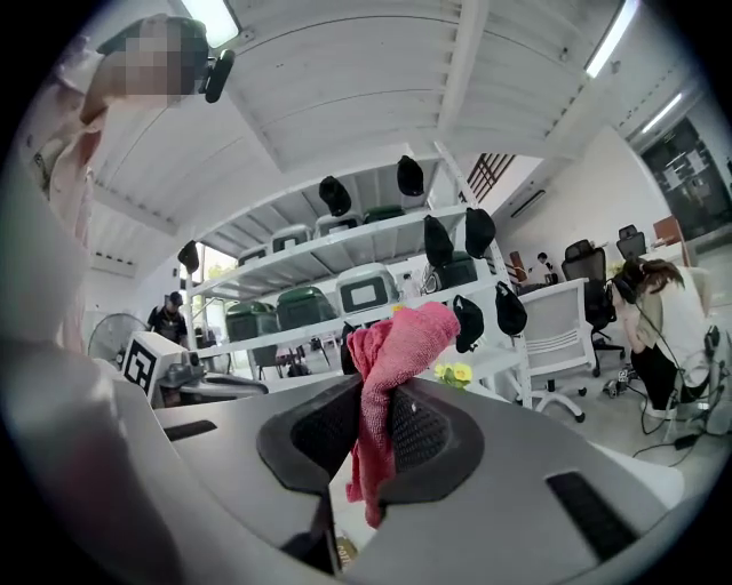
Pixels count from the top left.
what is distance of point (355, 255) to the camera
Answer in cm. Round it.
approx. 119 cm

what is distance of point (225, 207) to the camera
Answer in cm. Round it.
approx. 165 cm

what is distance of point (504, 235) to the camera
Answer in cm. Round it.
approx. 445 cm

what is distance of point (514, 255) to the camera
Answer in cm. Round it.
approx. 359 cm

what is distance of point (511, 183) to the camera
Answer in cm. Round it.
approx. 285 cm

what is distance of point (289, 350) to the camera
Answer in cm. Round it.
approx. 224 cm

